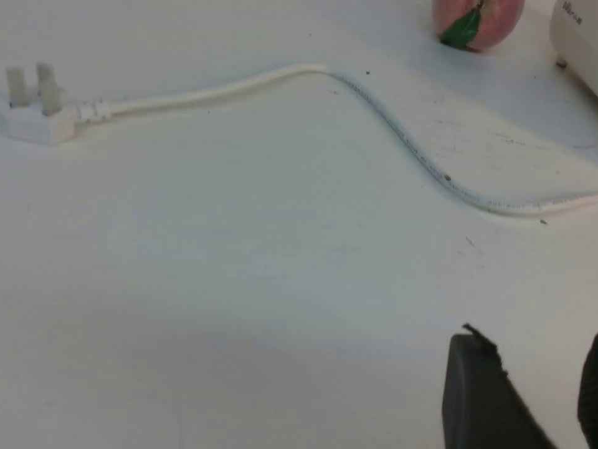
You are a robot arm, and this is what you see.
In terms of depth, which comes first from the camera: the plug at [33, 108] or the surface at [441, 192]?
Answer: the plug at [33, 108]
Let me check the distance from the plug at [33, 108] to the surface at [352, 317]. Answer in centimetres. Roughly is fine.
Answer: 18 cm
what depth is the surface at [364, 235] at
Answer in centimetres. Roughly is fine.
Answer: 28 cm
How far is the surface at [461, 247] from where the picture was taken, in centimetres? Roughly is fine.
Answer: 29 cm
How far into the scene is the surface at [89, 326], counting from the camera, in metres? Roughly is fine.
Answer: 0.21 m
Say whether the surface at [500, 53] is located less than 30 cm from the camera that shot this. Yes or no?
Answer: no
